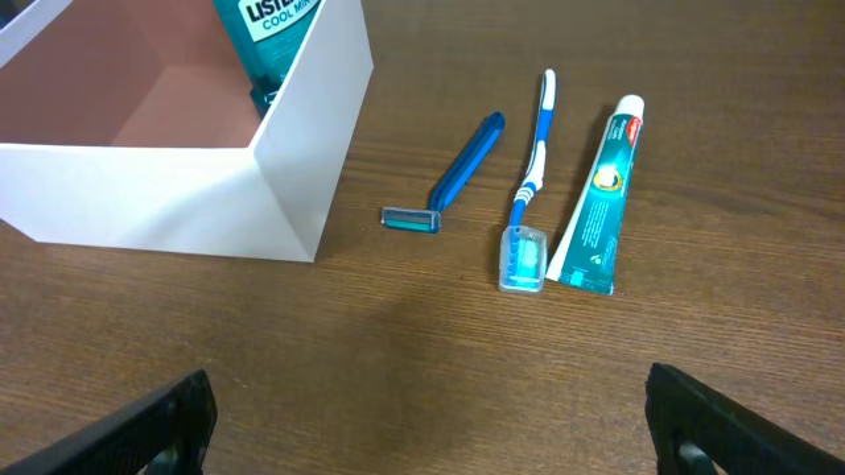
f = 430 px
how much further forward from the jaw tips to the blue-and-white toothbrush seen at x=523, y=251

137 mm more.

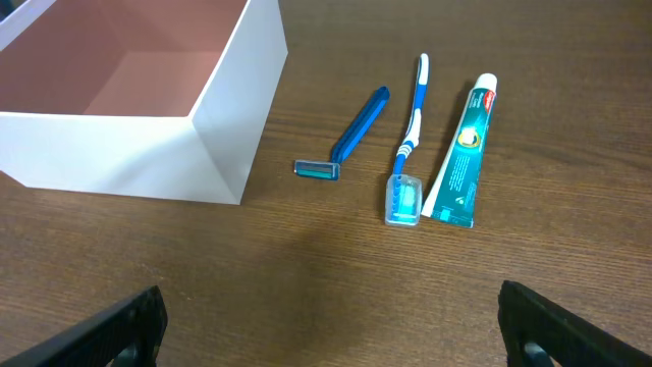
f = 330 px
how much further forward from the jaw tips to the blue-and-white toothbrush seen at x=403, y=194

137 mm more.

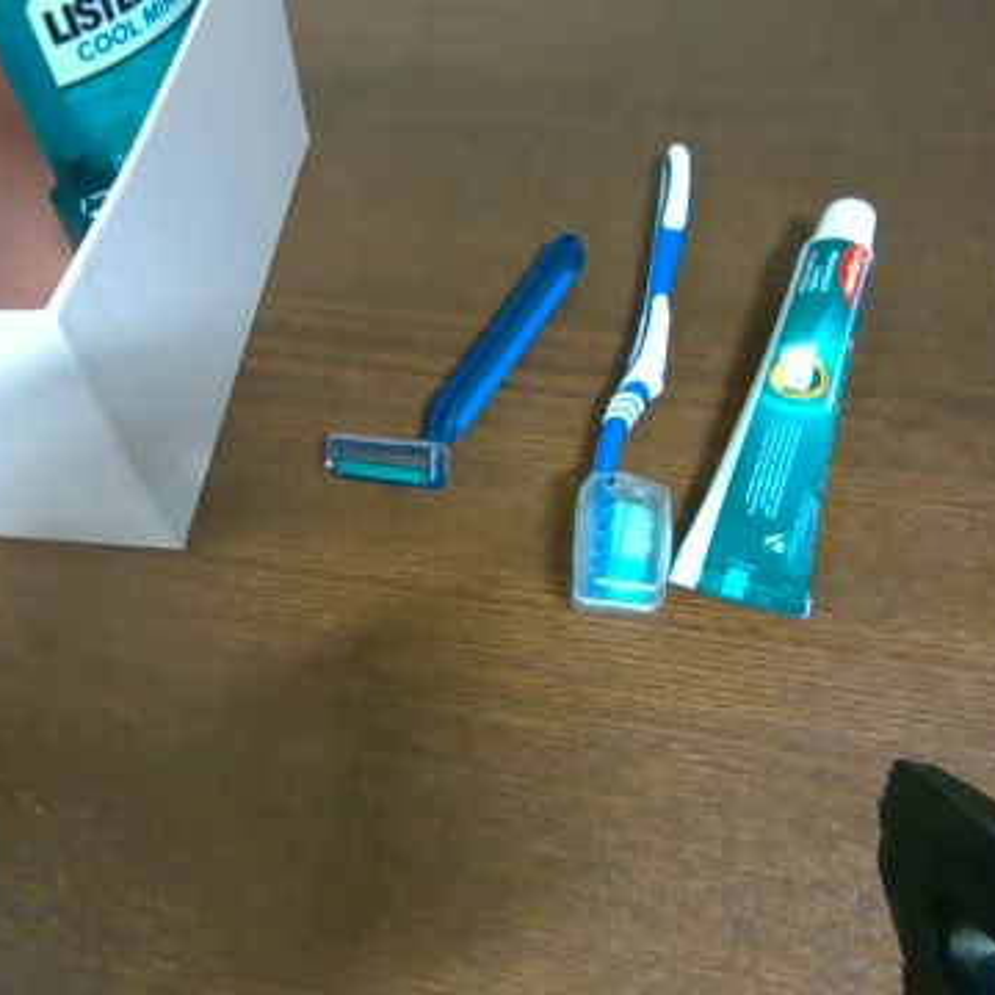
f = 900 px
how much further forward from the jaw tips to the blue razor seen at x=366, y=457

171 mm more.

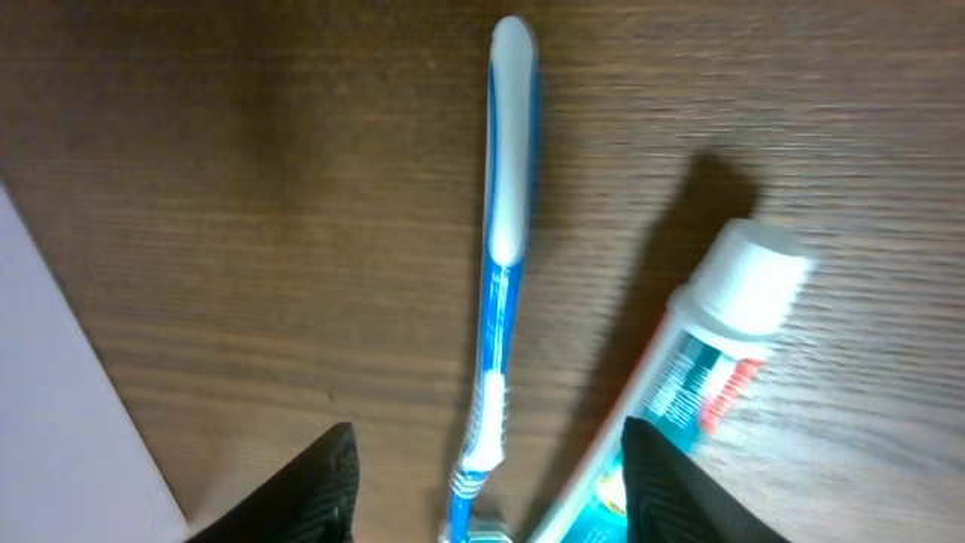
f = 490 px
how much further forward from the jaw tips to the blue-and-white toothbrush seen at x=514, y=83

28 mm more.

